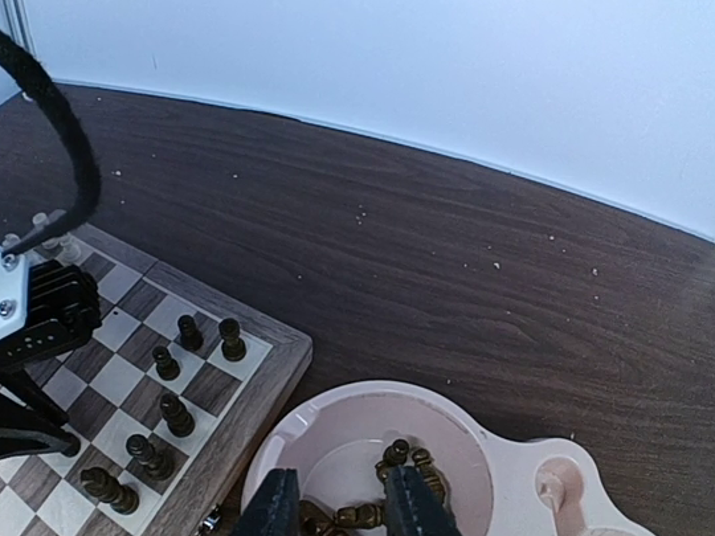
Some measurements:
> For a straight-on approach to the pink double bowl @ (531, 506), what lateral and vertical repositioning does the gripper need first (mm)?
right 107 / down 126
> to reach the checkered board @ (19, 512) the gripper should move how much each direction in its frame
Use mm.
left 196 / down 140 / forward 50
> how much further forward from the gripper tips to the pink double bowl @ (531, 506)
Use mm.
68
